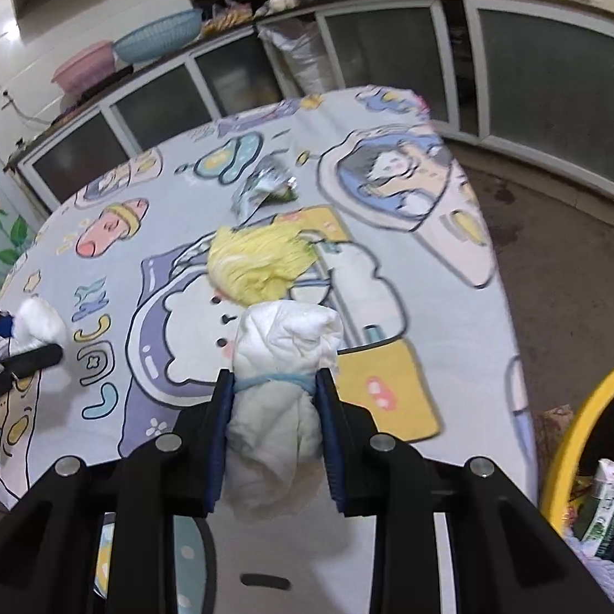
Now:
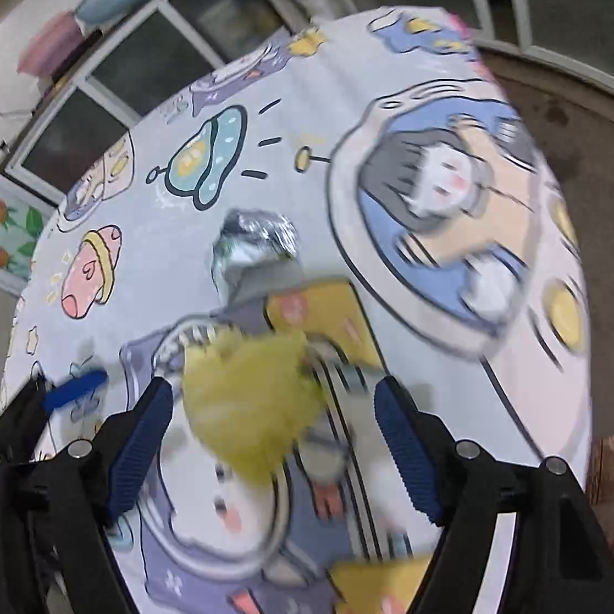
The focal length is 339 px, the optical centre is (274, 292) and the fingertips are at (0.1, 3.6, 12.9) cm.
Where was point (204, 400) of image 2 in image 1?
[228, 253]
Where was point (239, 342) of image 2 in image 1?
[254, 229]
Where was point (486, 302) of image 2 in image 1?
[412, 209]
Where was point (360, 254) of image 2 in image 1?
[337, 195]
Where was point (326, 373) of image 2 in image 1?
[314, 244]
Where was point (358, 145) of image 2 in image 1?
[339, 151]
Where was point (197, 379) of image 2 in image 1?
[223, 245]
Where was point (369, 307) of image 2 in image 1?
[341, 216]
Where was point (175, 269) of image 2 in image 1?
[198, 216]
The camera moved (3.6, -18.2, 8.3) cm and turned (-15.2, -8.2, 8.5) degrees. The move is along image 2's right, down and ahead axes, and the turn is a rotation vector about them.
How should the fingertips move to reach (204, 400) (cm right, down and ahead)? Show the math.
In image 1: (228, 253)
Lens distortion: small
Without the rotation = (228, 253) rotated by (15.2, 8.2, -8.5) degrees = (263, 162)
Parallax in y = 162 - 400 = -238 px
Pixels from centre = 162 - 292 = -130 px
Depth = (focal length * move down - pixels from centre * move ahead) / parallax = (339 * (-18.2) - (-130) * 8.3) / (-238) = (-6169.8 - (-1079)) / (-238) = -5090.8 / (-238) = 21.4 cm
Right of the camera: about -4.7 cm
Down from the camera: about 7.2 cm
Offset = (right, down, depth) - fingertips = (-4.7, 7.2, 21.4) - (0.1, 3.6, 12.9) = (-4.8, 3.6, 8.5) cm
Between the fingers? no
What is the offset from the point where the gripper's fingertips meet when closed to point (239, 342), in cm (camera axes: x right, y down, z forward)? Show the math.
In image 1: (254, 229)
Lens distortion: small
Without the rotation = (254, 229) rotated by (15.2, 8.2, -8.5) degrees = (286, 129)
Parallax in y = 129 - 342 = -213 px
Pixels from centre = 129 - 292 = -163 px
Depth = (focal length * move down - pixels from centre * move ahead) / parallax = (339 * (-18.2) - (-163) * 8.3) / (-213) = (-6169.8 - (-1352.9)) / (-213) = -4816.9 / (-213) = 22.6 cm
Right of the camera = (x - centre x) * depth / focal length = (239 - 274) * 22.6 / 339 = -2.3 cm
Down from the camera = (y - centre y) * depth / focal length = (342 - 292) * 22.6 / 339 = 3.3 cm
Offset = (right, down, depth) - fingertips = (-2.3, 3.3, 22.6) - (0.1, 3.6, 12.9) = (-2.4, -0.3, 9.7) cm
Between the fingers? no
